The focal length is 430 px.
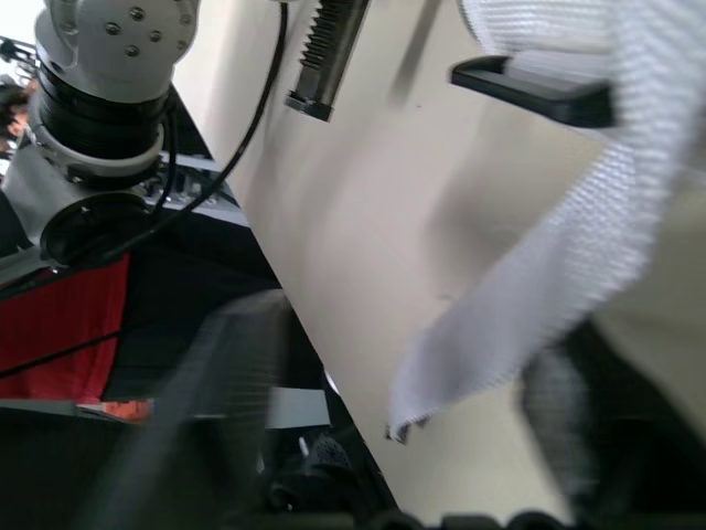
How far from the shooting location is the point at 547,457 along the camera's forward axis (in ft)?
0.24

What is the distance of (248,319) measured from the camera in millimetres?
81

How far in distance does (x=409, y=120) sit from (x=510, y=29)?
0.141 feet

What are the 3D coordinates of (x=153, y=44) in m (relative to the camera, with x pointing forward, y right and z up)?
(0.179, -0.085, 0.094)

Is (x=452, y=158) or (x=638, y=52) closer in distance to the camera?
(x=638, y=52)

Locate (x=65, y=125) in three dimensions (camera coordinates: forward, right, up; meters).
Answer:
(0.205, -0.140, 0.069)

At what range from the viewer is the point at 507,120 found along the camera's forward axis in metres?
0.10

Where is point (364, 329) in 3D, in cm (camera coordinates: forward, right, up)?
(15.5, 0.3, -2.2)

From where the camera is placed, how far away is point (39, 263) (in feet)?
0.80

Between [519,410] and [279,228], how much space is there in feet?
0.52

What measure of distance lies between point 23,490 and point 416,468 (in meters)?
0.15

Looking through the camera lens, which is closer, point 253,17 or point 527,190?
point 527,190

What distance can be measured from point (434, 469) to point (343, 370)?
0.06 meters

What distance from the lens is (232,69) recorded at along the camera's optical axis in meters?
0.30

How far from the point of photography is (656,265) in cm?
7.6

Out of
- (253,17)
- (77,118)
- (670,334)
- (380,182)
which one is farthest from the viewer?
(253,17)

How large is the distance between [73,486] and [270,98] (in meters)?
0.20

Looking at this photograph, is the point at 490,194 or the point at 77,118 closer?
the point at 490,194

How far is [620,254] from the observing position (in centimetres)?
7.8

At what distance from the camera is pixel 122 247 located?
25.5cm

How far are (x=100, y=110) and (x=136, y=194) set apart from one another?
0.218 ft

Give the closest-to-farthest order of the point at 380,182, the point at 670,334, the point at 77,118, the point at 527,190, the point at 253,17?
the point at 670,334 < the point at 527,190 < the point at 380,182 < the point at 77,118 < the point at 253,17

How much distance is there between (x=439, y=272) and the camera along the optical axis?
0.12 metres
